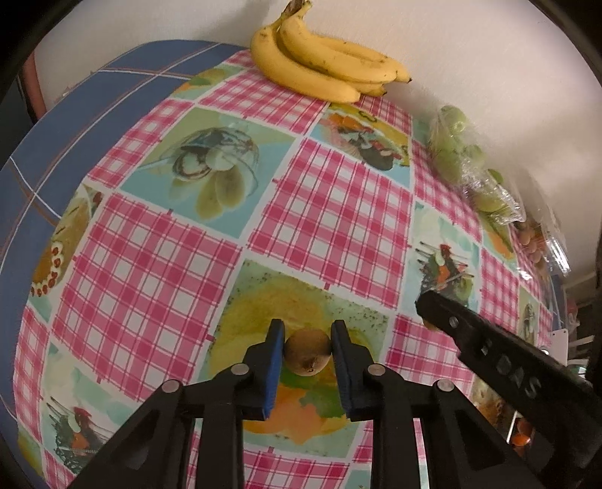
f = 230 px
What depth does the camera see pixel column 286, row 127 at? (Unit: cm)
19.3 cm
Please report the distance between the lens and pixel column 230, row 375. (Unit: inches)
2.7 in
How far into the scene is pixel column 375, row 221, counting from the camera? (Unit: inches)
7.3 in
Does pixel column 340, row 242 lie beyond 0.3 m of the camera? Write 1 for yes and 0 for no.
0
